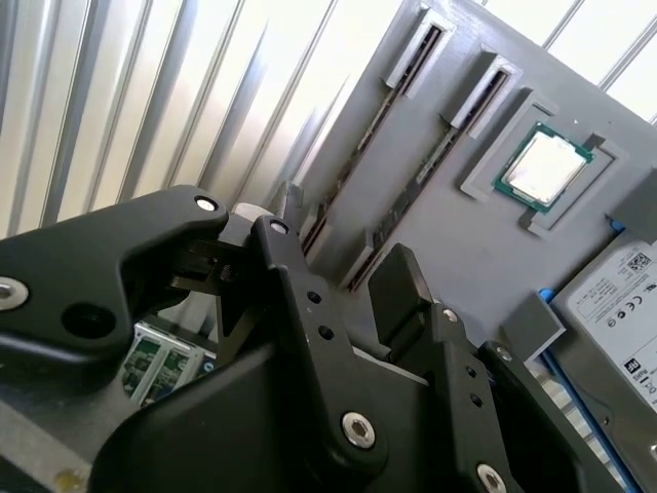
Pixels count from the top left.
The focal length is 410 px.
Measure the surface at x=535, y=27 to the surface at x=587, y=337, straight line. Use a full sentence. The Euclidean distance from the surface at x=535, y=27 to the surface at x=587, y=337 measures 163 millimetres.
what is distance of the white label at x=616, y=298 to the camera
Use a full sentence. Along the camera's viewing axis, the white label at x=616, y=298 is 214 millimetres out.
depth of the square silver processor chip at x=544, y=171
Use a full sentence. Along the camera's viewing axis, the square silver processor chip at x=544, y=171 is 210 millimetres out.
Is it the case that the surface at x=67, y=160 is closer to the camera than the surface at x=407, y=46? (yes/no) No.
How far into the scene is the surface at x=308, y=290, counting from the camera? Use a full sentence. The camera depth at the surface at x=308, y=290 is 90 millimetres.
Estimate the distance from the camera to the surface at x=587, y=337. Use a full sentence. The distance from the camera to the surface at x=587, y=337 is 220 millimetres.
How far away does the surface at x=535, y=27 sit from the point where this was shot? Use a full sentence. The camera is separated from the surface at x=535, y=27 by 194 millimetres.
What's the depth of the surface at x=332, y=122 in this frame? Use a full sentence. From the lens, the surface at x=332, y=122 is about 218 millimetres away.
